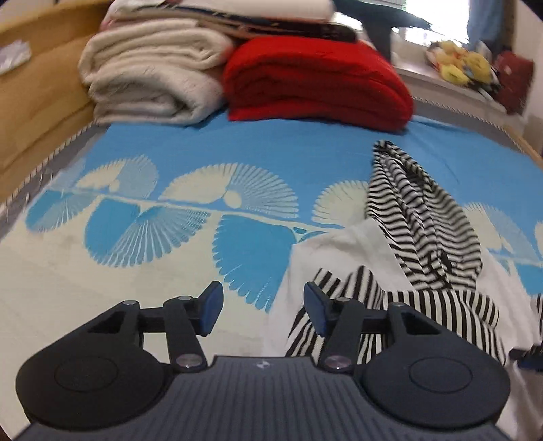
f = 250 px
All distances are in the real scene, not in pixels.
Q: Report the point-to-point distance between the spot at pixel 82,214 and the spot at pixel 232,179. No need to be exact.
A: 36 cm
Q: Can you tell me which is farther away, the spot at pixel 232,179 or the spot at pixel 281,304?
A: the spot at pixel 232,179
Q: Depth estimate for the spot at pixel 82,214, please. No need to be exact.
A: 47 cm
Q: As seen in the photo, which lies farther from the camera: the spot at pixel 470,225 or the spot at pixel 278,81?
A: the spot at pixel 278,81
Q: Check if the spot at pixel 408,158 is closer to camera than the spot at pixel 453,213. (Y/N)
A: N
